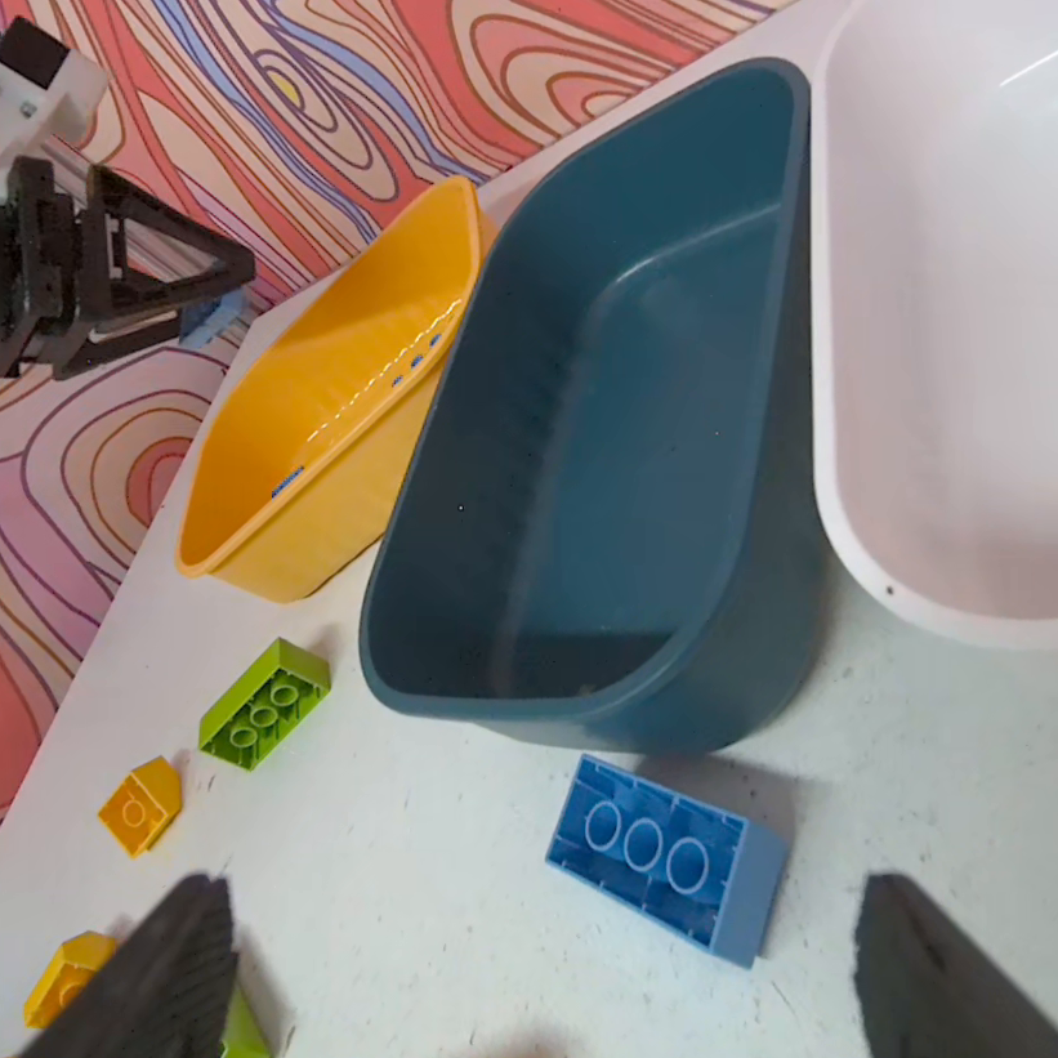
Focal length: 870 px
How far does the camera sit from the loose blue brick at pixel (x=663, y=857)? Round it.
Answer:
About 0.24 m.
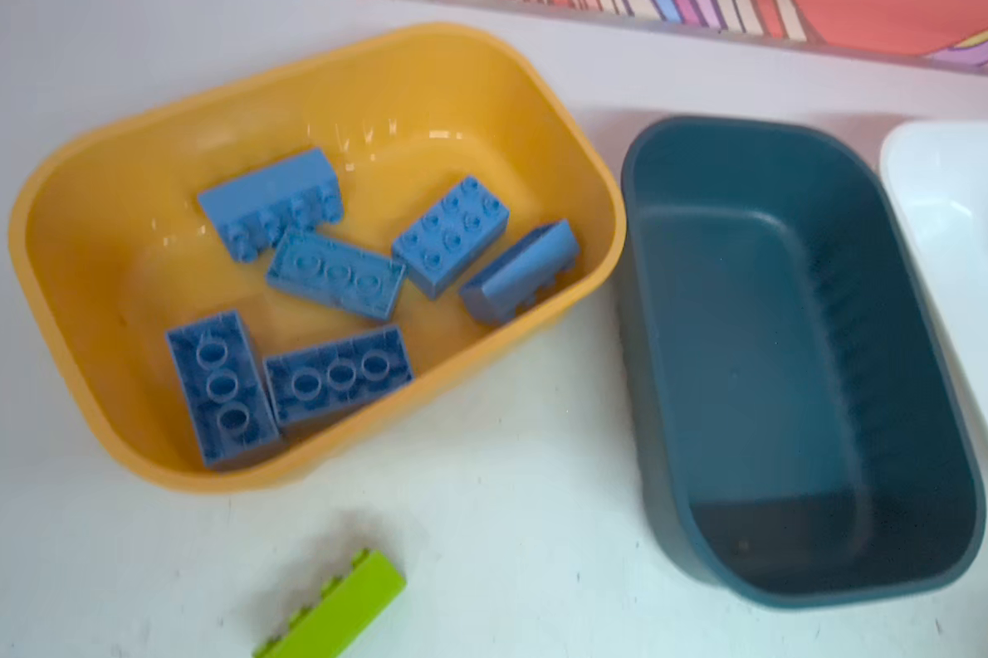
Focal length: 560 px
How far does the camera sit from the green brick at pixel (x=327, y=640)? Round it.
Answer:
About 0.22 m.
